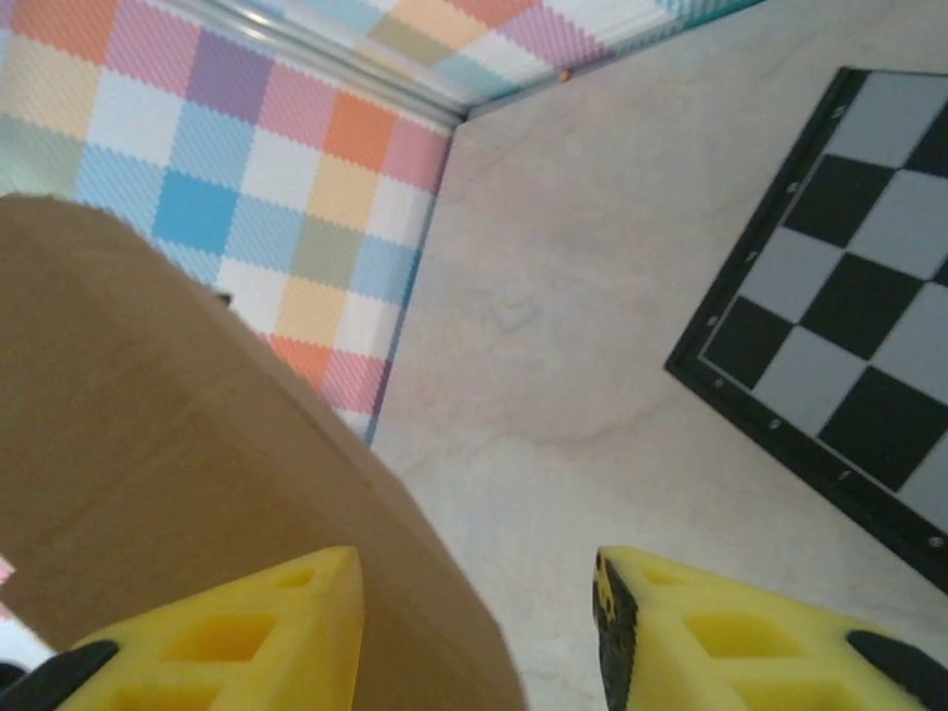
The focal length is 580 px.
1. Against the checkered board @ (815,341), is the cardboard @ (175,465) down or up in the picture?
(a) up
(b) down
(b)
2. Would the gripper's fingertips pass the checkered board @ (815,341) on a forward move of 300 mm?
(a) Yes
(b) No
(a)
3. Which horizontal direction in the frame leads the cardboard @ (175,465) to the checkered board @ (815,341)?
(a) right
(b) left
(a)
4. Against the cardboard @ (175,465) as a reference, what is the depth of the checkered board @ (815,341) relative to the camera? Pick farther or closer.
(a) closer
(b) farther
(b)
